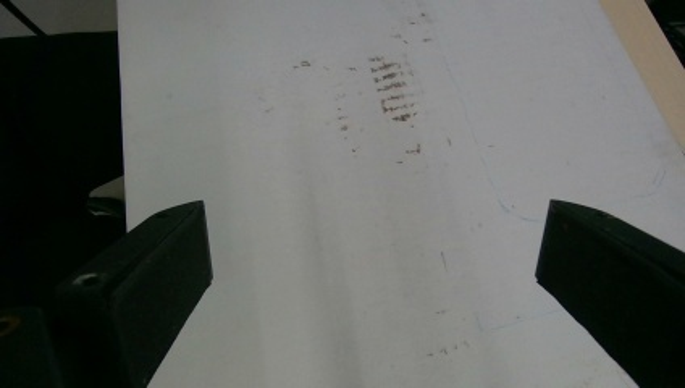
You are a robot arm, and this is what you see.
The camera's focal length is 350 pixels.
Is point [63, 55] in excess of 80 cm from the lens?
=> nope
Is point [472, 102] in excess of 70 cm from the lens?
=> nope
Is point [626, 50] in excess of 21 cm from the lens?
=> yep
